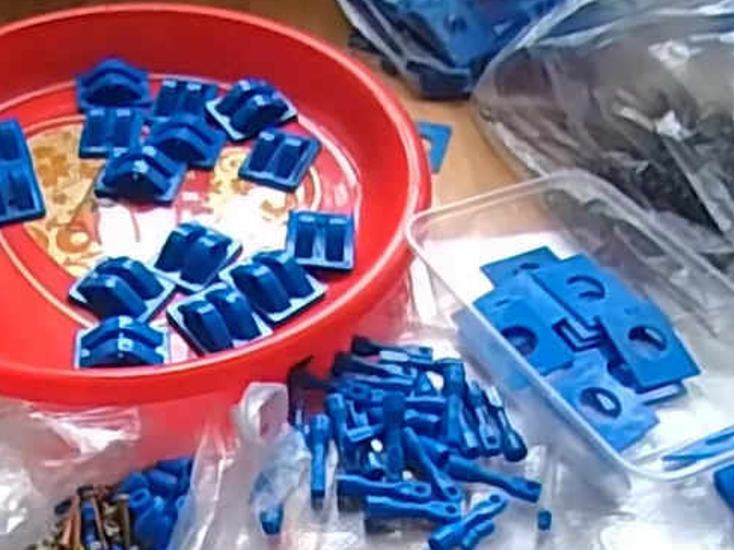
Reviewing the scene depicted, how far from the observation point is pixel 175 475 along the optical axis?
40.3 centimetres

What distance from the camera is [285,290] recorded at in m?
0.484

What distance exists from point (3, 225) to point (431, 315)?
0.741ft

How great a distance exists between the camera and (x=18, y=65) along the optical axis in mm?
581

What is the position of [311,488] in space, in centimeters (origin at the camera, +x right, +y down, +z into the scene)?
(-2.3, 8.8, 40.7)

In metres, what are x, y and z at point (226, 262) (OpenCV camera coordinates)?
(-0.072, -0.006, 0.505)

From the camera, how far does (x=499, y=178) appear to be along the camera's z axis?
0.594m

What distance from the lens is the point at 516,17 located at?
615 millimetres

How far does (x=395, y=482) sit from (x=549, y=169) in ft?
0.730

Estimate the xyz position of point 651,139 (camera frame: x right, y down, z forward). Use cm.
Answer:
(13.1, -6.2, 53.0)

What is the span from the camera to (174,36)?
0.608 m

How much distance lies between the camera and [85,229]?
0.513 meters

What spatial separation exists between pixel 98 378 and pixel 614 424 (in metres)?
0.220

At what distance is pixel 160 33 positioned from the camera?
607mm

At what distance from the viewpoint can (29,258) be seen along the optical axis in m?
0.495
